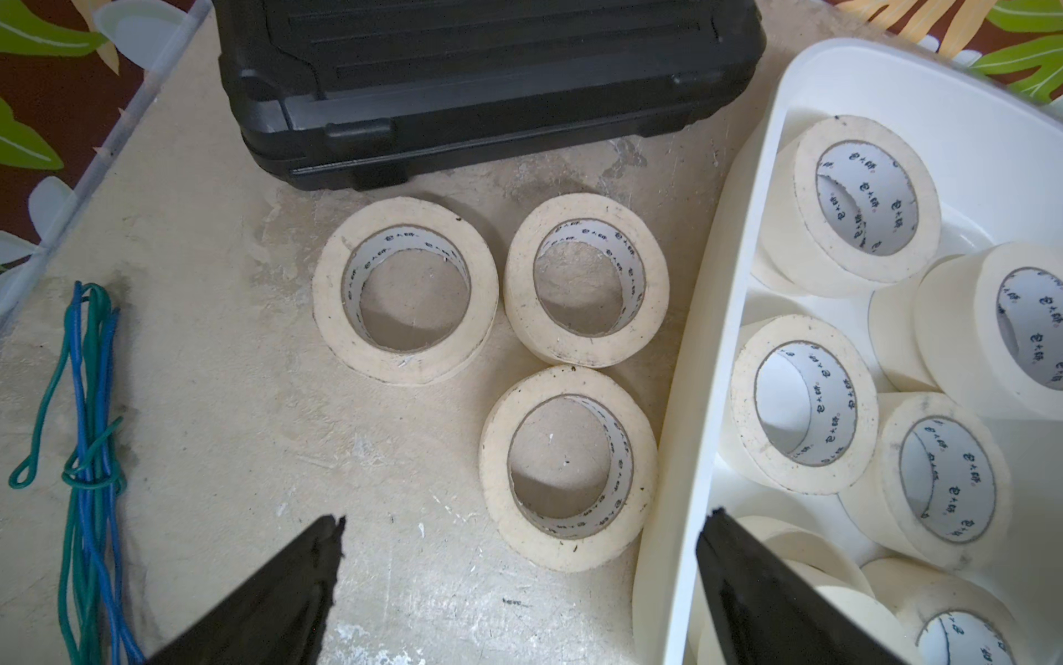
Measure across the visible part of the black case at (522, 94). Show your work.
Real size ≈ 34.2 cm
Edge pixels: (227, 94), (738, 94)
Apparent size = 738 − 227 = 511 px
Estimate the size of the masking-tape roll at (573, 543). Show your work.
Real size ≈ 11.2 cm
Edge pixels: (479, 468), (656, 468)
Apparent size = 656 − 479 = 177 px
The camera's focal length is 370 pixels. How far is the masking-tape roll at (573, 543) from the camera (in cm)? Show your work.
Distance = focal length × real size / apparent size = 370 × 11.2 / 177 = 23.4 cm
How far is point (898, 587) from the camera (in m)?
0.252
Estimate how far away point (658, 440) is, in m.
0.277
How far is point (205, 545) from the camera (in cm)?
22.7
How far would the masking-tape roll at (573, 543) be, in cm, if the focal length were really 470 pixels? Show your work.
Distance = focal length × real size / apparent size = 470 × 11.2 / 177 = 29.7 cm
